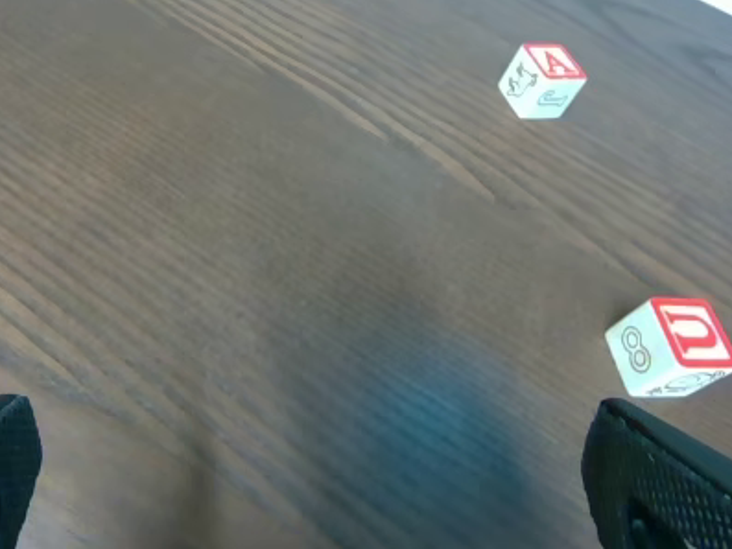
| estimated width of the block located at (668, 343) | 43 mm. |
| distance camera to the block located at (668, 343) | 231 mm. |
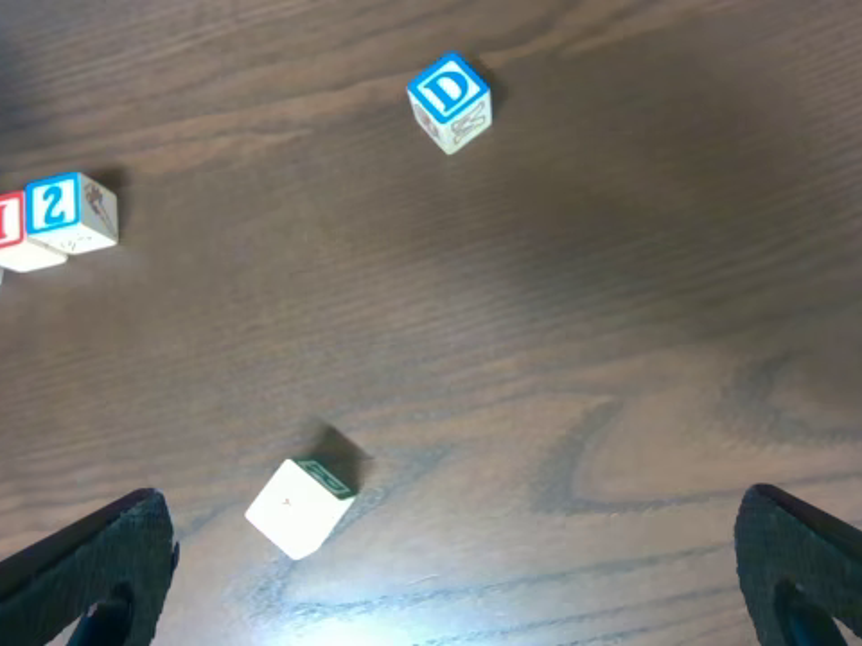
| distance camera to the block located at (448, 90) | 276 mm. |
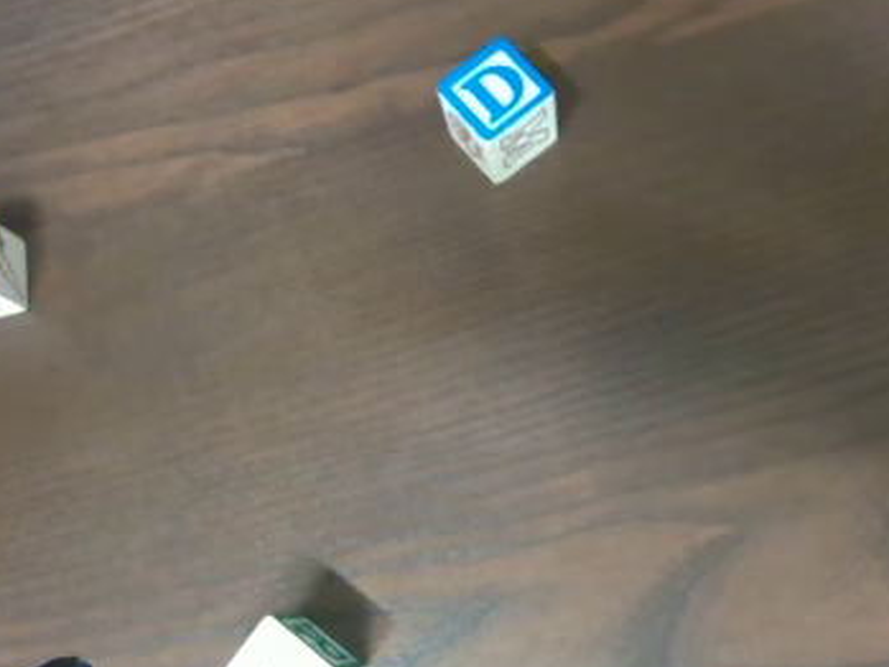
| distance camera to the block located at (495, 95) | 276 mm. |
